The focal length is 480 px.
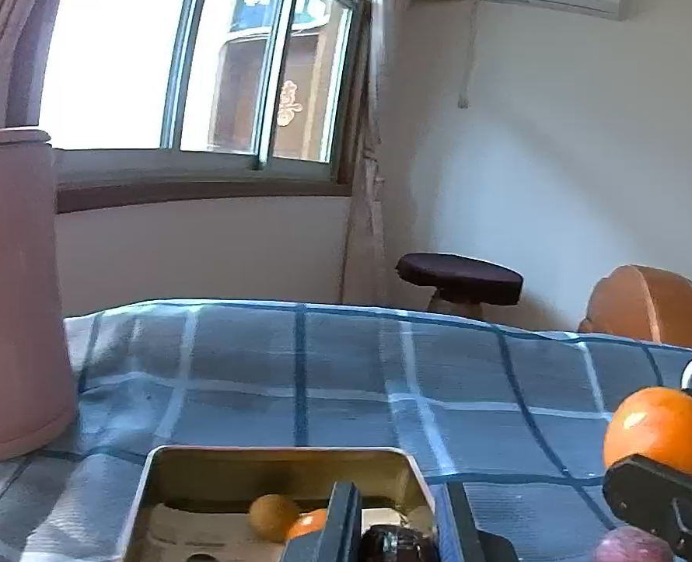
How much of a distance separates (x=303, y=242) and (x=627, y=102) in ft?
6.118

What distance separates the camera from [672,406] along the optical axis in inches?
3.96

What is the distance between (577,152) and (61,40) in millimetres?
2363

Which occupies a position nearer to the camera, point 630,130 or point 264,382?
point 264,382

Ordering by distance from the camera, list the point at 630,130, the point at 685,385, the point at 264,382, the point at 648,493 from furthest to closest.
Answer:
the point at 630,130 > the point at 685,385 > the point at 264,382 > the point at 648,493

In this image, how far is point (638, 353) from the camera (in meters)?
0.492

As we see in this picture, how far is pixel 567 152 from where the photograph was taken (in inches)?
91.63

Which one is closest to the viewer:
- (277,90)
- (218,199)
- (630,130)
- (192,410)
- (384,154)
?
(192,410)

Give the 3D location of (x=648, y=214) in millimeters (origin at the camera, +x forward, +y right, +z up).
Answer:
(2179, 1586, 429)

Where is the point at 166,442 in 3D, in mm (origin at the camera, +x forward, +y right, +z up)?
(311, -130, -110)

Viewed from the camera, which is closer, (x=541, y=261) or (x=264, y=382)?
(x=264, y=382)

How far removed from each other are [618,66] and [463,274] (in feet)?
4.903

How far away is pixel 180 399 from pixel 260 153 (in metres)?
1.679

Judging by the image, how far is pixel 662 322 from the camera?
1.206 metres

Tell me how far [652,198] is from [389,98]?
1539mm

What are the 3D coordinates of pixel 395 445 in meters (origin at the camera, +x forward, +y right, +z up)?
(0.350, 0.037, -0.125)

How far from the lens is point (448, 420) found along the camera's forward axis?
14.90 inches

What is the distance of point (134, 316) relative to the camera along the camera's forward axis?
0.435m

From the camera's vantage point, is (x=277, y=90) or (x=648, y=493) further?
(x=277, y=90)

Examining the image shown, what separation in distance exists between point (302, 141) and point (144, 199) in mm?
1165

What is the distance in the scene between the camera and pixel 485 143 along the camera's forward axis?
2516 mm

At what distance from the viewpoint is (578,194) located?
7.675ft

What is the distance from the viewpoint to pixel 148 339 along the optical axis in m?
0.418
